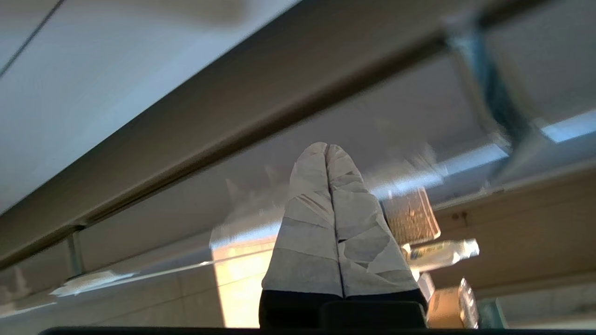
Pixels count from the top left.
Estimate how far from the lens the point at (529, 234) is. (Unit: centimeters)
208.9 centimeters
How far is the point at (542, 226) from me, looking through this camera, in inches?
80.7 inches
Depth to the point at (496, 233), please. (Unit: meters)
2.203 meters
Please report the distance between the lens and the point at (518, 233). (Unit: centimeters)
212.3 centimeters
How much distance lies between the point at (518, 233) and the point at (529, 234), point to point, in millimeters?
58 millimeters
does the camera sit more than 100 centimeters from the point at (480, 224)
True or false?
true
